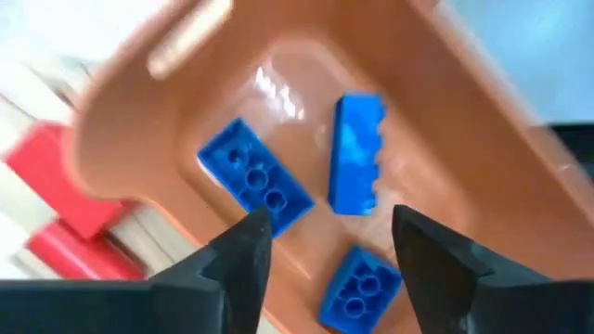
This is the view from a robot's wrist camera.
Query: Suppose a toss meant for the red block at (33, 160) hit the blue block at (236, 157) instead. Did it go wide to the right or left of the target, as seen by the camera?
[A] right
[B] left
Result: A
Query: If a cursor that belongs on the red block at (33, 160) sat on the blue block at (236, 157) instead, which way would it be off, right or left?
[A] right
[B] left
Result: A
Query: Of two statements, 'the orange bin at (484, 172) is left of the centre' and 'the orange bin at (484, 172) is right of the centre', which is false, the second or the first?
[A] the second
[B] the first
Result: B
